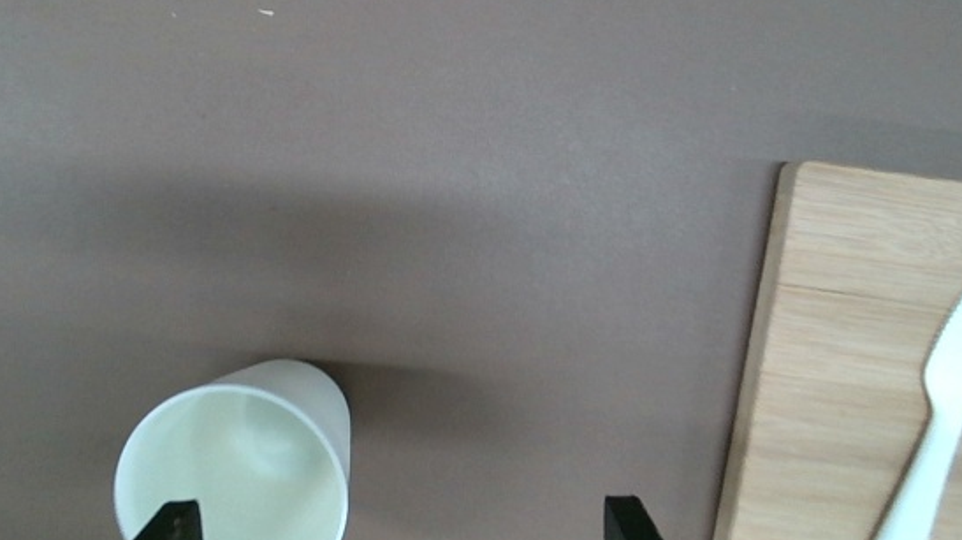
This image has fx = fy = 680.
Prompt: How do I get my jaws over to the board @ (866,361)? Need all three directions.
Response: Head 0.187 m right, 0.003 m up and 0.118 m forward.

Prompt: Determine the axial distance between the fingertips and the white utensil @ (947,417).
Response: Something like 0.114 m.

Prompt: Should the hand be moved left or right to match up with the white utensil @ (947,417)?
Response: Right, that's it.

